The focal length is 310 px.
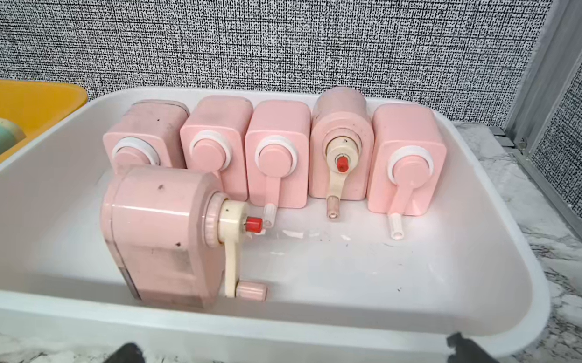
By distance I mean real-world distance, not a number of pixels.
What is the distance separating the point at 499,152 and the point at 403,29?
19.7cm

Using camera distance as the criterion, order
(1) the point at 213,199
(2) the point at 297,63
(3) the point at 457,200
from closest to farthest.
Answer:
(1) the point at 213,199 < (3) the point at 457,200 < (2) the point at 297,63

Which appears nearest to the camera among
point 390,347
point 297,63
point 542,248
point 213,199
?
point 390,347

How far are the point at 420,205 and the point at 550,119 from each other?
30.5 cm

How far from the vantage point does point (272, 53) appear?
466mm

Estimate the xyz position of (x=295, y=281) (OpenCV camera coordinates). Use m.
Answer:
(0.004, 0.072, 0.240)

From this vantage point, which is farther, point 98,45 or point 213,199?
point 98,45

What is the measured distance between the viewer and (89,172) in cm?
30.8

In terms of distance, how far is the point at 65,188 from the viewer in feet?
0.92

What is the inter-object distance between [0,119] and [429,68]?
0.49 meters

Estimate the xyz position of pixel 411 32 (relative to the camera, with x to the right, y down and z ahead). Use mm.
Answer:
(166, -191, 430)

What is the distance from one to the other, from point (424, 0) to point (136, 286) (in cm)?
44.5

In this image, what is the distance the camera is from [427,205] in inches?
10.83

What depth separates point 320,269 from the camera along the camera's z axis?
0.811 ft

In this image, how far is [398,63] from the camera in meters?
0.45

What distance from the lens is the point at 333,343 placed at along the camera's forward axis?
13.8 cm

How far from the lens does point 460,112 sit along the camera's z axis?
47.4cm

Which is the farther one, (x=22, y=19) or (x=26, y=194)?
(x=22, y=19)

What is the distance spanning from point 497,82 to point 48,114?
584 mm

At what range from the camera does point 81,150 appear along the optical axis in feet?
0.98

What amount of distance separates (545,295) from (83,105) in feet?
1.30

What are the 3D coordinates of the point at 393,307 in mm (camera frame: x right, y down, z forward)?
(74, 85, 224)

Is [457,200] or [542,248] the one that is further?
[542,248]
